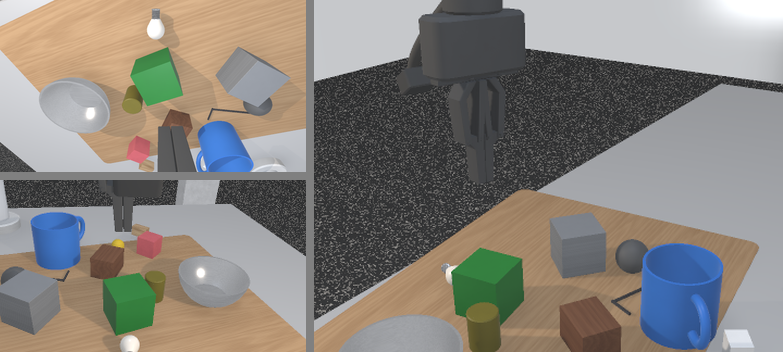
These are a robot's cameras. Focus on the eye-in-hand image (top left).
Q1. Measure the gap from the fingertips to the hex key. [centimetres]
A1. 22.4

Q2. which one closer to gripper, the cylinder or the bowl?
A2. cylinder

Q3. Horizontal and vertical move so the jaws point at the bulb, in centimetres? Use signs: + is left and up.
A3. +0.9, +6.2

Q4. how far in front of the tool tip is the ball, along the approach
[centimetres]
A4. 10.8

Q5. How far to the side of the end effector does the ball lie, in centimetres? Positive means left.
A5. -16.5

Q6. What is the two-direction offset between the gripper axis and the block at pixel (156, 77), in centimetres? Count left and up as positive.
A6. +0.8, +0.1

